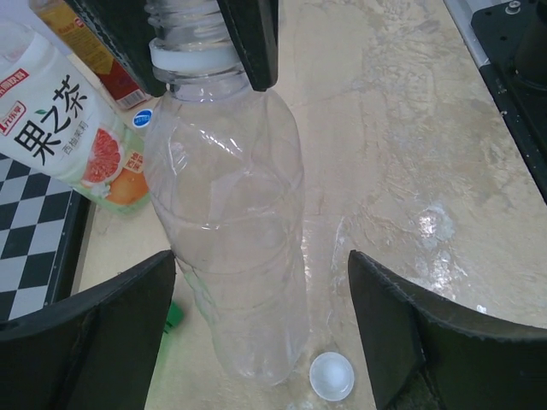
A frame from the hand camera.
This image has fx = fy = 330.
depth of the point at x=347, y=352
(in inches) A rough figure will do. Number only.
10
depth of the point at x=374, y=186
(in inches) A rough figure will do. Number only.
12
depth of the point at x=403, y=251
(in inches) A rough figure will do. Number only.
11
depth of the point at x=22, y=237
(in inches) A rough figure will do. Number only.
14
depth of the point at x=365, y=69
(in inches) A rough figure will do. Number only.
14
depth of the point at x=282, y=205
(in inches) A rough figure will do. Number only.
5
